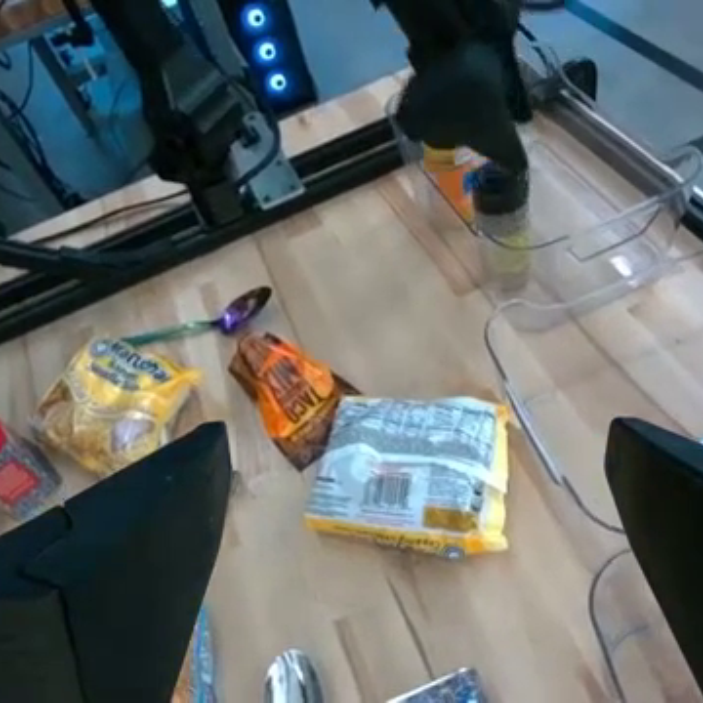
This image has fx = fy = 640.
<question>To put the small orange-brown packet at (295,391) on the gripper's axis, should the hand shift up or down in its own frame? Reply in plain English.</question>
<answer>You'd move down.</answer>
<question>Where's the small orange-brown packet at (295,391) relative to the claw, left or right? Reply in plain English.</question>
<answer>Left, judging by the image.</answer>
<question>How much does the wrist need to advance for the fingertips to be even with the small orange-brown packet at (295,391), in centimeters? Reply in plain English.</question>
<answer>I'd say 37.7 cm.</answer>
